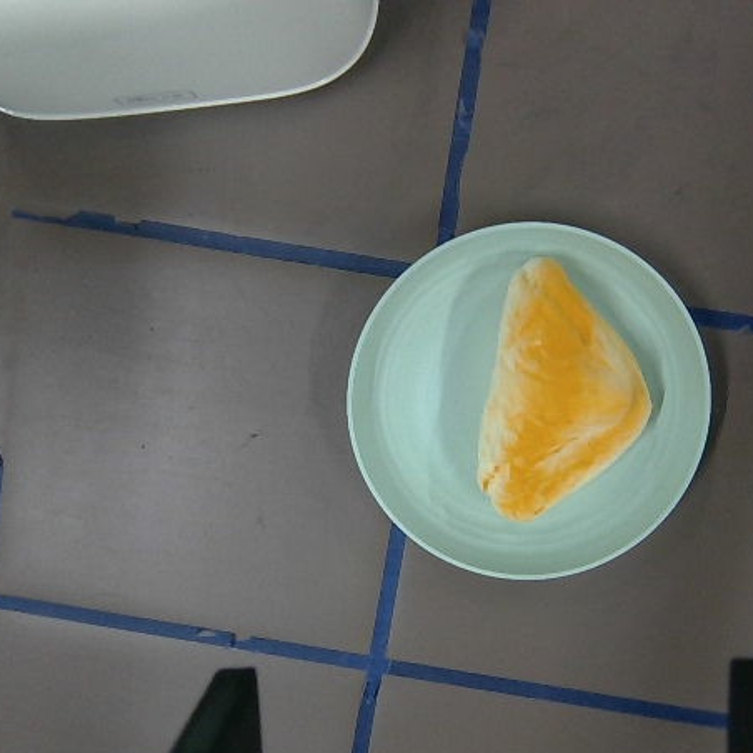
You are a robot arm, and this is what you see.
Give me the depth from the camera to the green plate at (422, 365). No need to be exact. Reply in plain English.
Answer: Close to 44 cm.
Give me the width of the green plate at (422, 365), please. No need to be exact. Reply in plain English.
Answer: Around 20 cm, I'd say.
